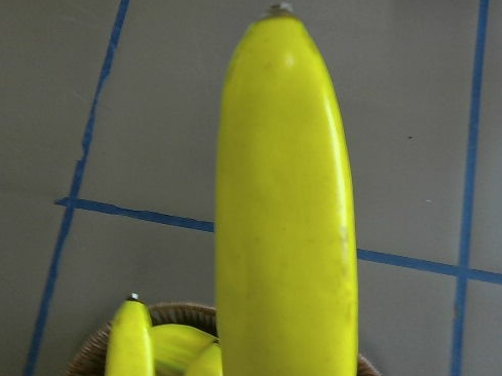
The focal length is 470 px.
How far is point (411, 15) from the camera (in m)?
0.529
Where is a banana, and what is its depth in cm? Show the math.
Location: (284, 213)
Opposite edges: (216, 217), (353, 217)
Span in the image = 353 - 216 = 137 px
Actual span ~ 3.5 cm
Depth = focal length * actual span / span in the image = 470 * 3.5 / 137 = 12.0 cm
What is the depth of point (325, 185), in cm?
11.6
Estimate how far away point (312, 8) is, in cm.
53.5
